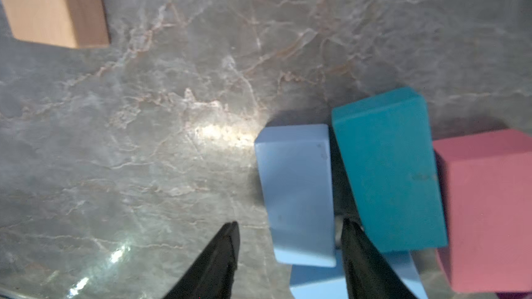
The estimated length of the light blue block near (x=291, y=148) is 6.1 cm.
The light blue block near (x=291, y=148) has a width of 2.8 cm.
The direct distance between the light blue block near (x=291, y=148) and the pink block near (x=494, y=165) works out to 6.7 cm.
